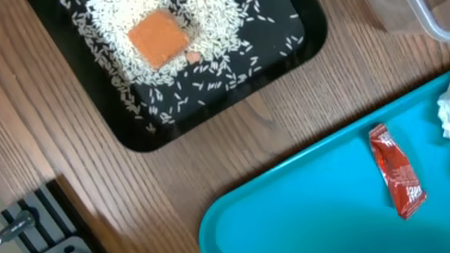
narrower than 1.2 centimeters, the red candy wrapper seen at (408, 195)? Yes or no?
no
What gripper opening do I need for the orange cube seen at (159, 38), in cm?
Roughly 3.6 centimeters.
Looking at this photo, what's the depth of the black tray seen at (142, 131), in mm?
Roughly 350 millimeters.
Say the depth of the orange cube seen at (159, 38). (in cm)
I'd say 30.6 centimeters.
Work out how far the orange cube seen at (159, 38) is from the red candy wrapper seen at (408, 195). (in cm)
Best guess: 24.6 centimeters.
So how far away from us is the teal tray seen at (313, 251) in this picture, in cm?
I'd say 36.6 centimeters.
